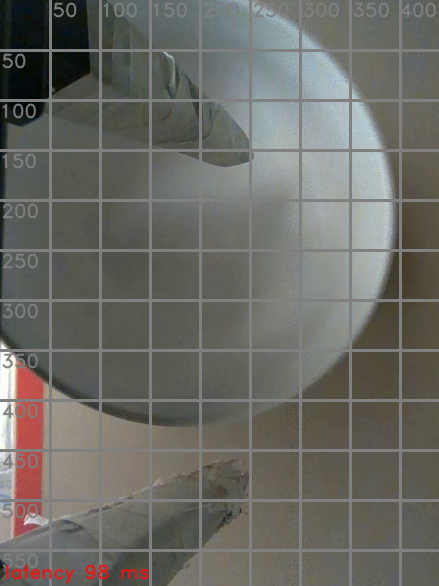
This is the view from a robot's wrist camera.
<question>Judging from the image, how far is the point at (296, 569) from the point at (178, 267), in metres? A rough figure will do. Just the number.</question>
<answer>0.14</answer>
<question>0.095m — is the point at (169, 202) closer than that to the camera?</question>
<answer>No</answer>
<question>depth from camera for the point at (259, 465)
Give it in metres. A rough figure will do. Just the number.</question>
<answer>0.17</answer>
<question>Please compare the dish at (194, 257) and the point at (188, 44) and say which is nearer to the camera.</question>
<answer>point at (188, 44)</answer>
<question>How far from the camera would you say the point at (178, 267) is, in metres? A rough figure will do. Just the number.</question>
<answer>0.16</answer>
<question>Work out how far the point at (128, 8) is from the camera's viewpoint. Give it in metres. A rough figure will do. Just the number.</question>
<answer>0.11</answer>
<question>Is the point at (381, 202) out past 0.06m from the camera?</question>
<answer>Yes</answer>
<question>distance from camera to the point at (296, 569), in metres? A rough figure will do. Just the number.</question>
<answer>0.17</answer>
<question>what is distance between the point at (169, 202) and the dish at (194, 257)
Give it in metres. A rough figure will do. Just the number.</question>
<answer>0.02</answer>
